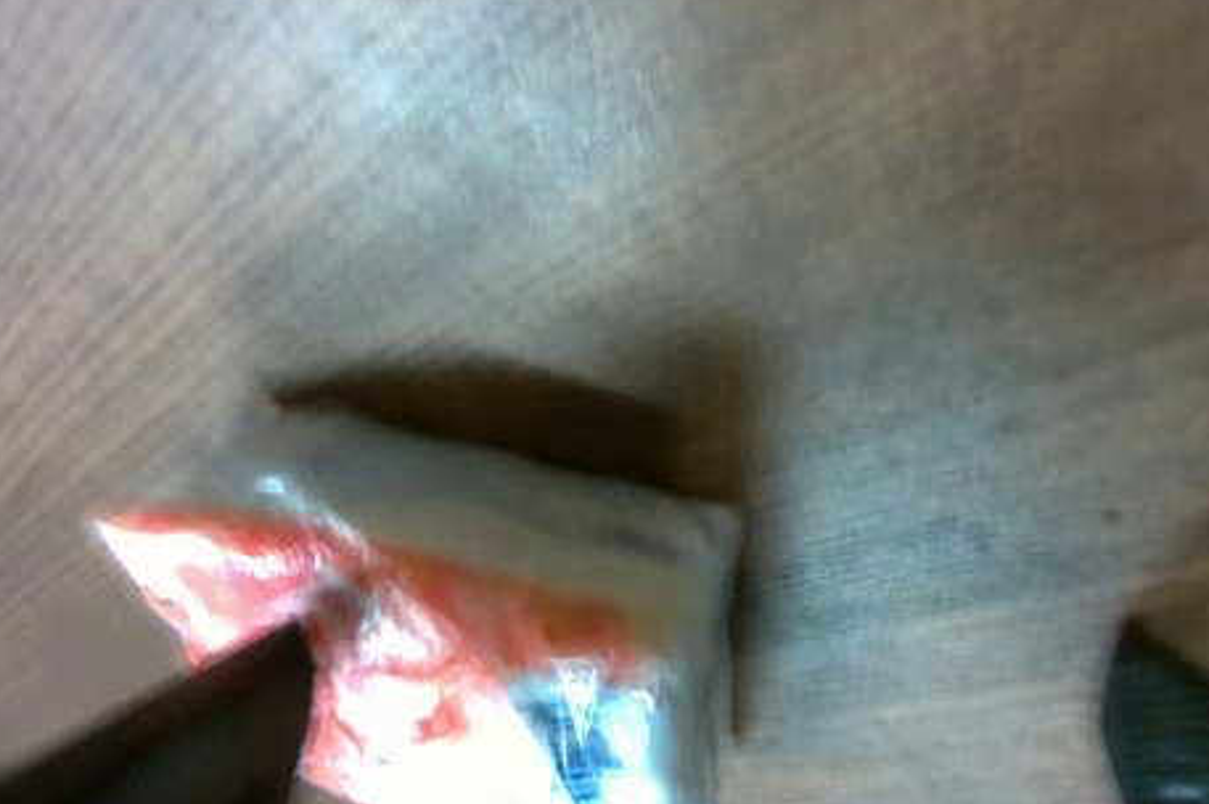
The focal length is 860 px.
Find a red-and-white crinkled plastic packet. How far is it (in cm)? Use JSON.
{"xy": [498, 583], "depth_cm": 9.2}
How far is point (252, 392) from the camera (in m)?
0.127
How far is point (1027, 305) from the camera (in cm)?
8.3
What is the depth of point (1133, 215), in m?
0.075
